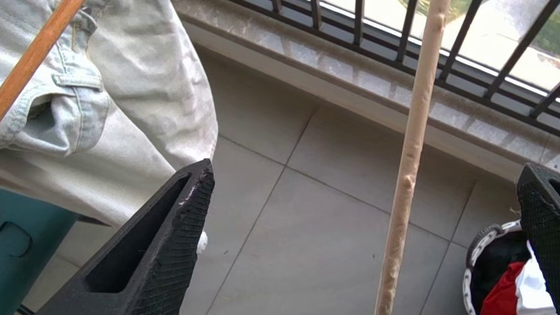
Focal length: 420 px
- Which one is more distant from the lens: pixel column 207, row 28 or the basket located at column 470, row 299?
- pixel column 207, row 28
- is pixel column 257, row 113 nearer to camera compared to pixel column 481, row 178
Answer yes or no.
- no
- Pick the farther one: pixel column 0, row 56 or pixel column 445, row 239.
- pixel column 445, row 239
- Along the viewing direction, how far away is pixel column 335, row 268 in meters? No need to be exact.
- 1.3 metres
